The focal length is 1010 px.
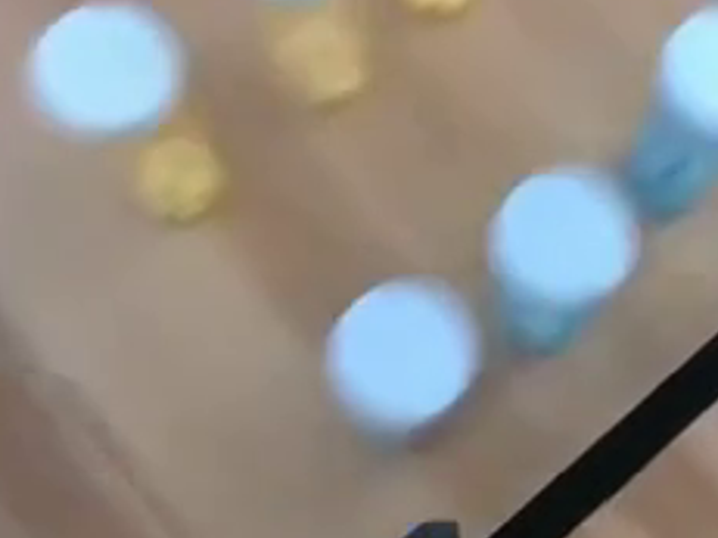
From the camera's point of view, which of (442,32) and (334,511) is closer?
(334,511)

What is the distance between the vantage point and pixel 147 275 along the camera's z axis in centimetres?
26.2

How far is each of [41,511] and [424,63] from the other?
0.231 m

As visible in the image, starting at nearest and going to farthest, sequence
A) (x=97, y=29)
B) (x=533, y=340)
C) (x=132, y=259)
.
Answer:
(x=97, y=29) < (x=533, y=340) < (x=132, y=259)

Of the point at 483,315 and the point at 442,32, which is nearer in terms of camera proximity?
the point at 483,315

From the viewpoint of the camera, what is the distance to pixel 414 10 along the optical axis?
274 millimetres

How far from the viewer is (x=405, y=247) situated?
0.257 metres

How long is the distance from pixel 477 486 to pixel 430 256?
0.193ft

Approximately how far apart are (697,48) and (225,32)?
12.7 centimetres

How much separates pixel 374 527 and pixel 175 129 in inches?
4.36

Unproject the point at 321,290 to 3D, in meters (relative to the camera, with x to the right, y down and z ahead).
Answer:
(-0.008, 0.006, 0.257)

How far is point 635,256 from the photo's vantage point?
25.2cm

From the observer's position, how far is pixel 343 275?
0.257 m

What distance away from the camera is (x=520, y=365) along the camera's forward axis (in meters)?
0.247

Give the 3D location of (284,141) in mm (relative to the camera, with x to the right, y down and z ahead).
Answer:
(-18, -32, 267)

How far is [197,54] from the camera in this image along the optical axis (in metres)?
0.276

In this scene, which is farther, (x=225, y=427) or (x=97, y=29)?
(x=225, y=427)

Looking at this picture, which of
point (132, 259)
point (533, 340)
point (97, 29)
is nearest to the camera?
point (97, 29)

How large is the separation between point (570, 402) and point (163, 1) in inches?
5.80

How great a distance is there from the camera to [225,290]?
259mm

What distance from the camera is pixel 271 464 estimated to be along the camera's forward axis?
0.809 feet

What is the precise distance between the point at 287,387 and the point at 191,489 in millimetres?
34

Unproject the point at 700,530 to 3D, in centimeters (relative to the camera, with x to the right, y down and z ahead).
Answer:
(13.3, 10.1, 36.9)
